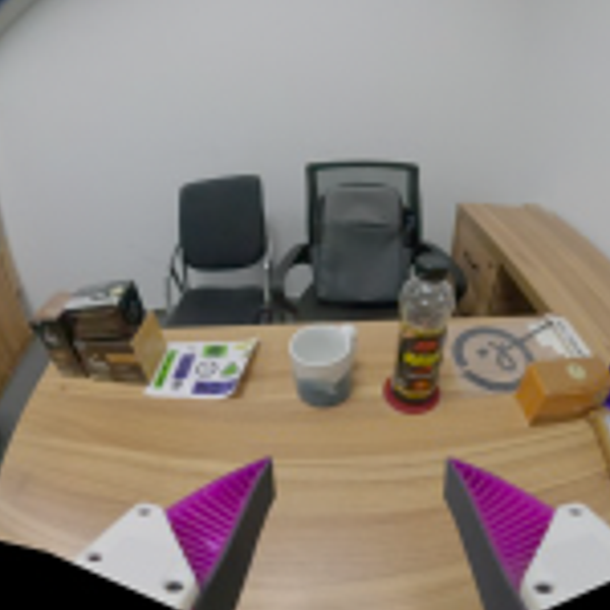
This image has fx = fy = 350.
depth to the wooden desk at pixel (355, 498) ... 38.9 cm
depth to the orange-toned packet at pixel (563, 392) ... 38.9 cm
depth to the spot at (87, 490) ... 40.3 cm
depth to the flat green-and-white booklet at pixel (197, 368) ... 61.0 cm
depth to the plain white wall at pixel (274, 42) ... 125.4 cm
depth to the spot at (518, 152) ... 141.9 cm
